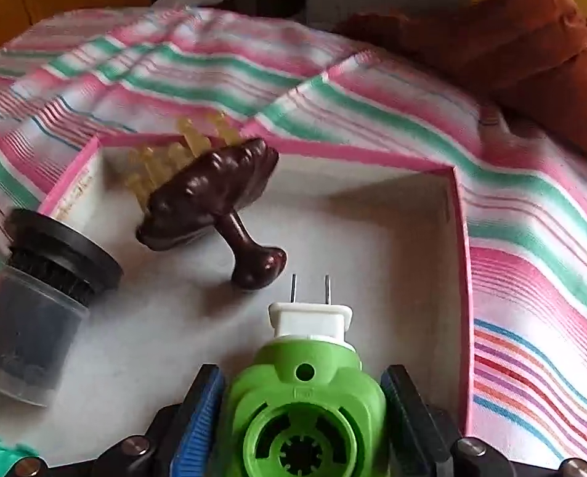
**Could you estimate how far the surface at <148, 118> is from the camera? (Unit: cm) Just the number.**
24.8

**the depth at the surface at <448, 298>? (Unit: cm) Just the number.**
13.0

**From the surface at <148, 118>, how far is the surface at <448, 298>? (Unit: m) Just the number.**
0.227

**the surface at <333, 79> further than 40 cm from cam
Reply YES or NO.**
NO

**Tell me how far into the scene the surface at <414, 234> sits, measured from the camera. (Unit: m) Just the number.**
0.166

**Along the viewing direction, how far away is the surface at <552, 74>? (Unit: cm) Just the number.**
18.8

